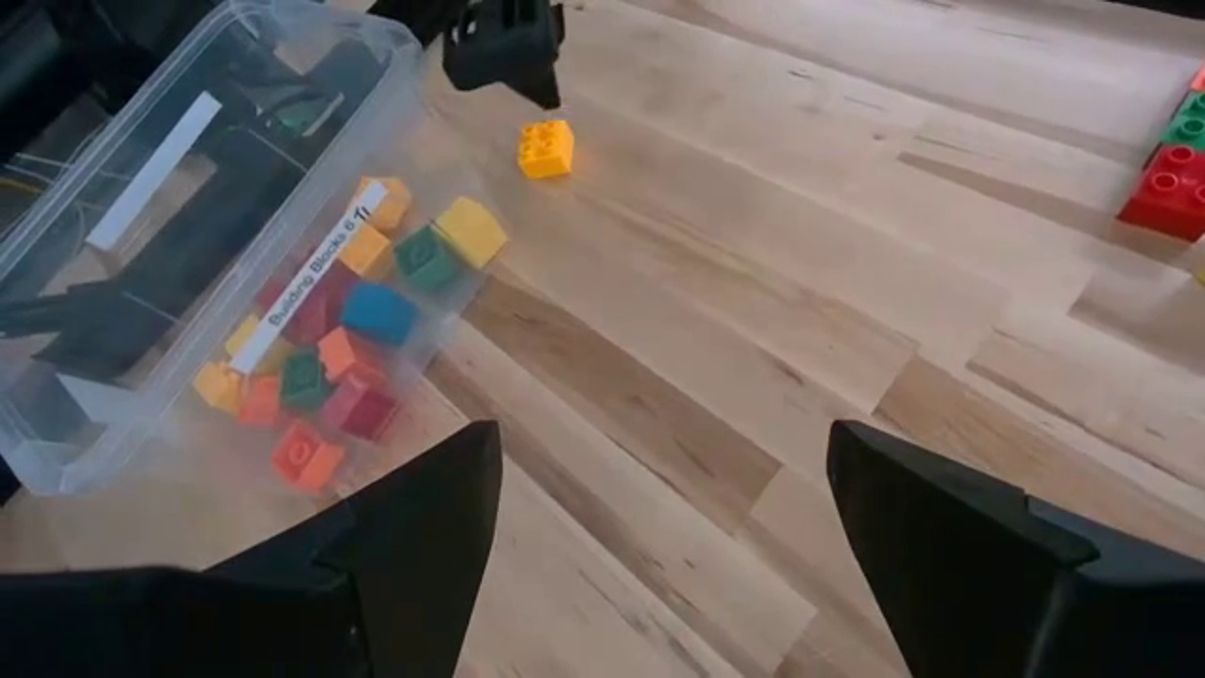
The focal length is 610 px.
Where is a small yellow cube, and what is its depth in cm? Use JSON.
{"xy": [219, 383], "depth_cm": 28.5}
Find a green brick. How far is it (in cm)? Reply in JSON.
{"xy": [307, 387], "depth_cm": 32.8}
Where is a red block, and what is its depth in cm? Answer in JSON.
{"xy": [1164, 208], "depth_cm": 27.3}
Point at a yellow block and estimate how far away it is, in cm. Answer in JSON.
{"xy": [465, 225], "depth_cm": 38.1}
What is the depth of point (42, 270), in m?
0.352
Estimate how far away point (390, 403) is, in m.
0.379
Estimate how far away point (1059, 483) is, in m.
0.259
